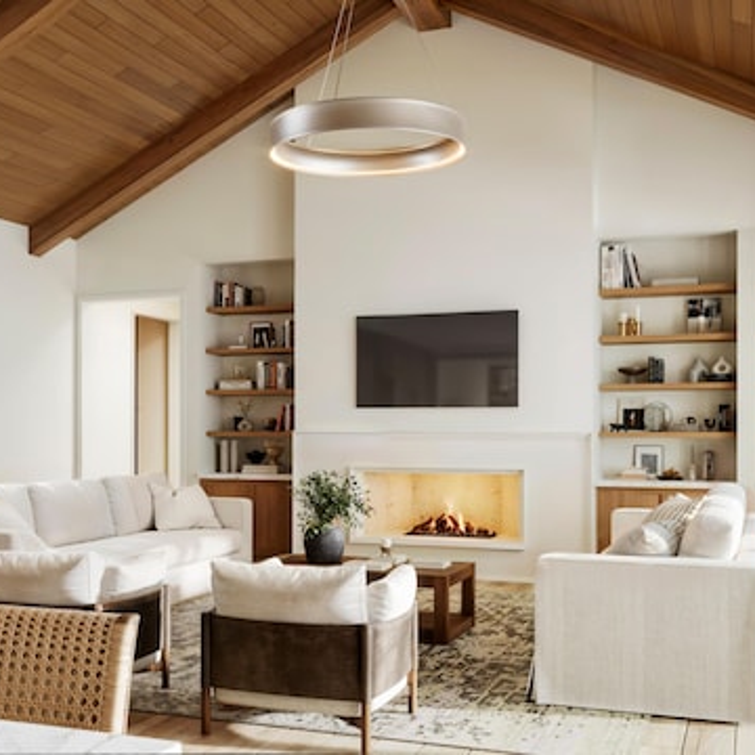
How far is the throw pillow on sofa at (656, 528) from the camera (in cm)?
476.6
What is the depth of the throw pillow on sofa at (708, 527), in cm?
459.8
